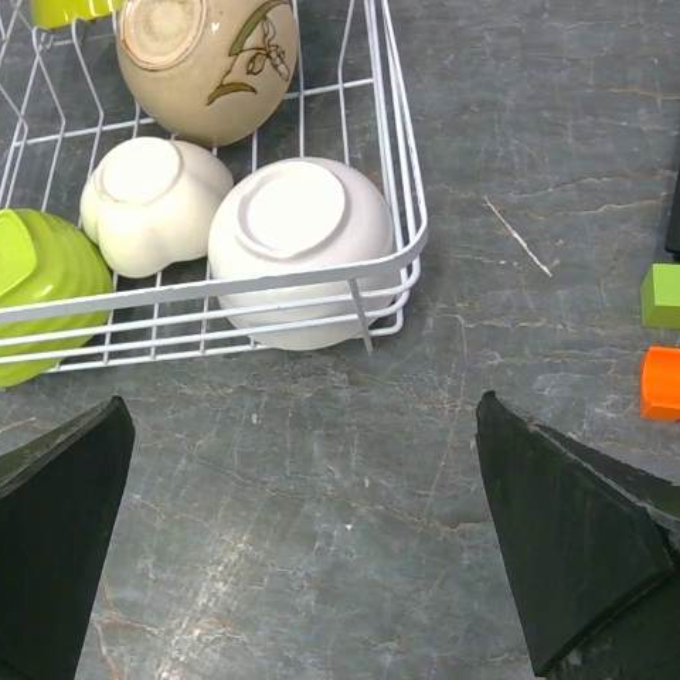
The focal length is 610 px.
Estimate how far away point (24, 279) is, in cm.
33.0
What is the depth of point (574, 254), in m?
0.351
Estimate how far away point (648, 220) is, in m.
0.352
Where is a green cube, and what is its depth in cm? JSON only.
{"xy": [675, 295], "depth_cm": 30.3}
